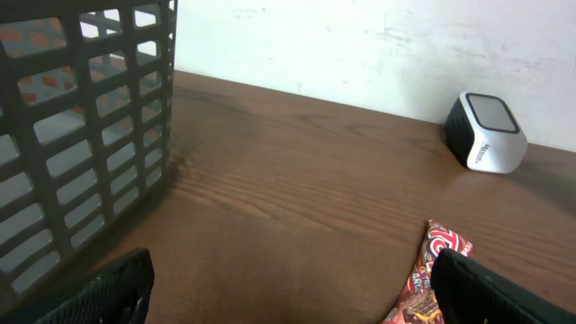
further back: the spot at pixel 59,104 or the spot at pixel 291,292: the spot at pixel 291,292
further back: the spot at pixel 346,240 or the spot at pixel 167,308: the spot at pixel 346,240
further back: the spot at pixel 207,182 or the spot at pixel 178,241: the spot at pixel 207,182
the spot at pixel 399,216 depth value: 34.9 cm
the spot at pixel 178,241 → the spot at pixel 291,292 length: 11.5 cm
